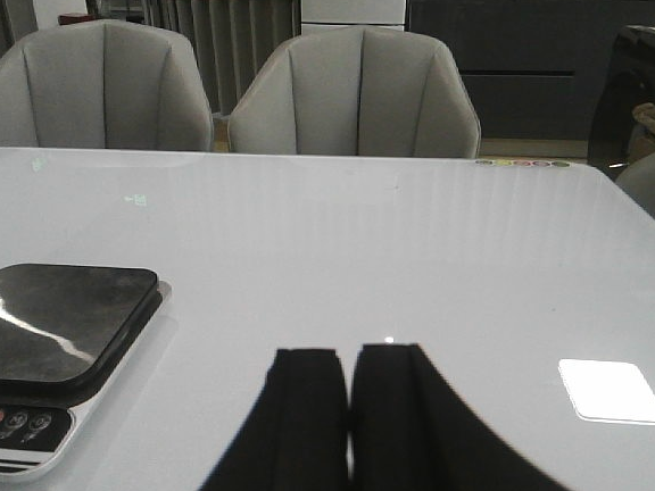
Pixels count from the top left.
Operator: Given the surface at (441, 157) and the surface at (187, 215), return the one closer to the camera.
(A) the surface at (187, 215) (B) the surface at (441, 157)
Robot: A
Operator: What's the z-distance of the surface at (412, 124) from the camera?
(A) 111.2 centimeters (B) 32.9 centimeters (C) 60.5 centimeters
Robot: A
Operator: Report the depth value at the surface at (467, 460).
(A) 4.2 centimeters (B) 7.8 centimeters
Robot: B
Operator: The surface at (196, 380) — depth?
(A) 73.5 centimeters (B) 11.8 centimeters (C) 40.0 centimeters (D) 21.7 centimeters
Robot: C
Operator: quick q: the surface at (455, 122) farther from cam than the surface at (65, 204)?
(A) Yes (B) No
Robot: A
